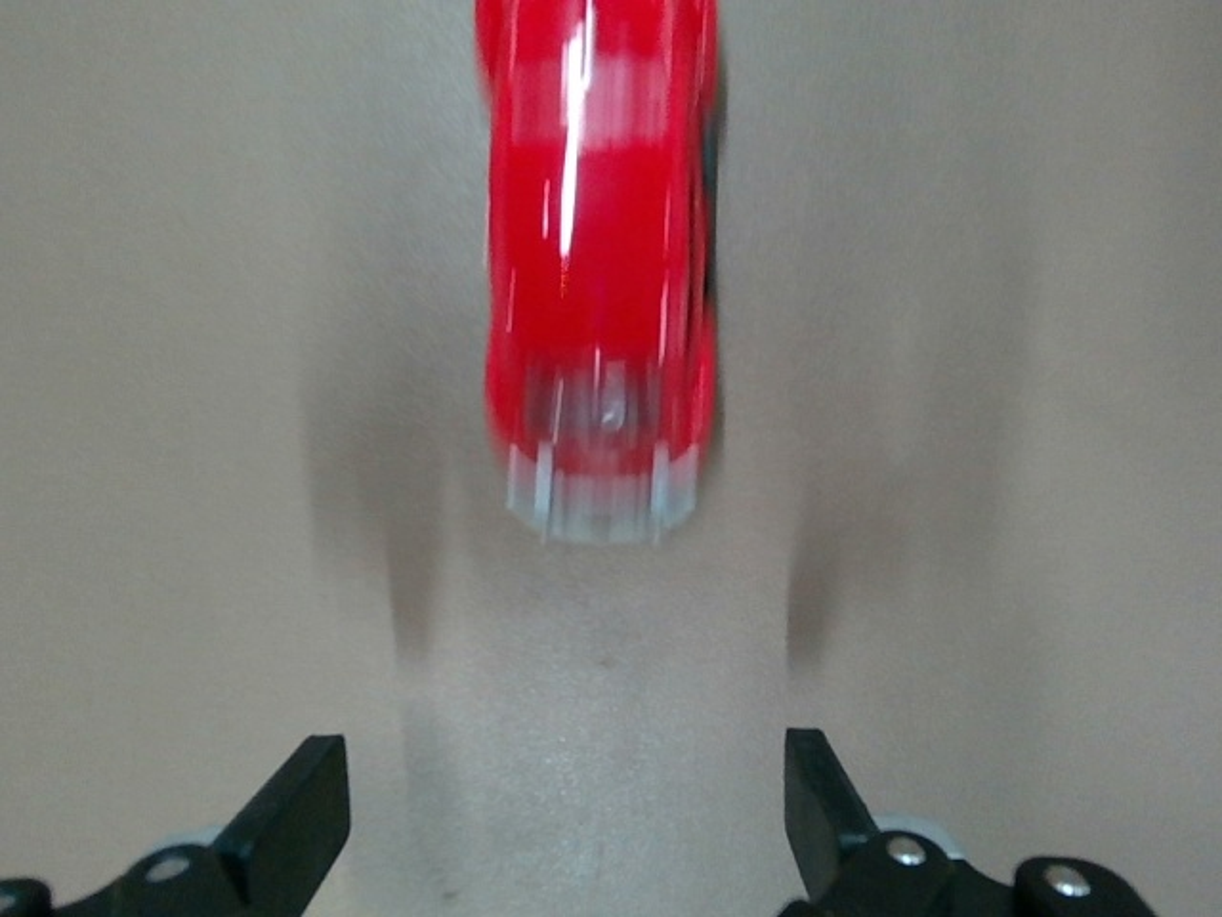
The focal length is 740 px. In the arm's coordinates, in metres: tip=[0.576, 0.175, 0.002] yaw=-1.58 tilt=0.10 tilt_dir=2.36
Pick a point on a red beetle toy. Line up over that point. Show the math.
Red beetle toy: pixel (600, 86)
Where the gripper would land: (575, 728)
Gap right in the picture ~ 0.011 m
Gap up in the picture ~ 0.130 m
Picture right, in the arm's axes = (cos(yaw), sin(yaw)) = (cos(-1.58), sin(-1.58)) = (-0.009, -1.000)
Picture up, in the arm's axes = (-sin(yaw), cos(yaw)) = (1.000, -0.009)
Move = gap right * picture right + gap up * picture up = 0.011 * (-0.009, -1.000) + 0.130 * (1.000, -0.009) = (0.130, -0.012) m
Target = tip + move = (0.576, 0.175) + (0.130, -0.012) = (0.706, 0.163) m
Length of the move = sqrt(0.130**2 + (-0.012)**2) = 0.131 m
Lined up already (within 0.02 m)? 0.131 >= 0.02, so no
